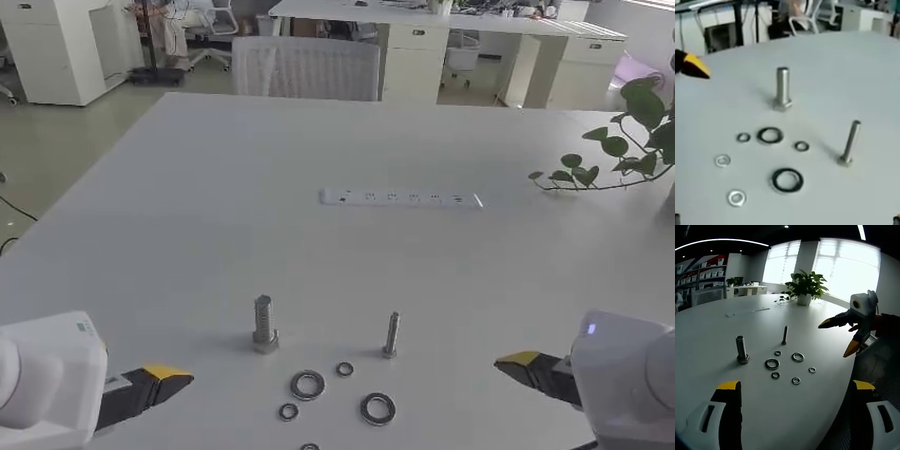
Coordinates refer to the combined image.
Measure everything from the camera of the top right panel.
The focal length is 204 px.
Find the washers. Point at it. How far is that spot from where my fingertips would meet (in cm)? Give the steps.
Where the fingertips would meet: pixel (784, 222), depth ≈ 12.5 cm
Washers: pixel (787, 179), depth ≈ 21.5 cm
Forward = object depth - fingertip depth = 21.5 - 12.5 = 9.0 cm
Right of the fingertips ≈ 0.6 cm
Down from the fingertips ≈ -0.7 cm
Distance = √(forward² + right² + down²) = √(9.0² + 0.6² + (-0.7)²) = 9.0 cm
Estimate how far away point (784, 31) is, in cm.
225.5
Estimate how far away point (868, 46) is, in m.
0.688
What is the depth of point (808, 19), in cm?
220.1
